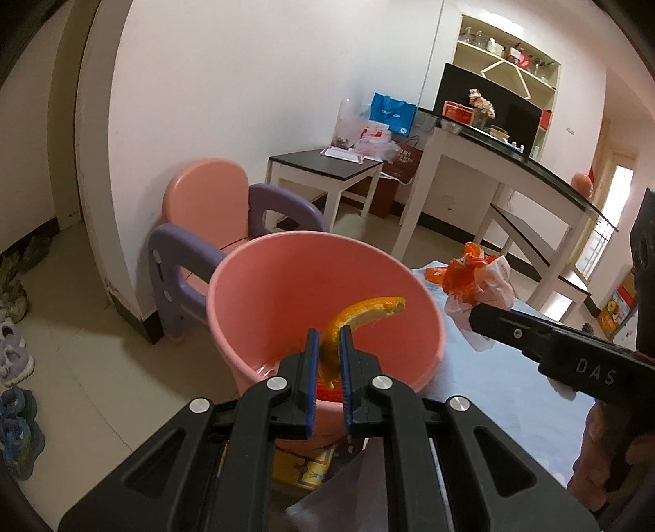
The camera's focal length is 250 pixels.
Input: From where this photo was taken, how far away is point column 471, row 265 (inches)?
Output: That's 5.9 inches.
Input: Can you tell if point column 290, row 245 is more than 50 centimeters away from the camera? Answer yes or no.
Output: no
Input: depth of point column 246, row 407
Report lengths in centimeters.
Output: About 6.4 centimeters from the camera.
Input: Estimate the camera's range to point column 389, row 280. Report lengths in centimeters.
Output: That's 30.1 centimeters.
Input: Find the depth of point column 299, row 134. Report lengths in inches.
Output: Approximately 40.4 inches.
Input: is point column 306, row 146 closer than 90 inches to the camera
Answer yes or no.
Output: yes
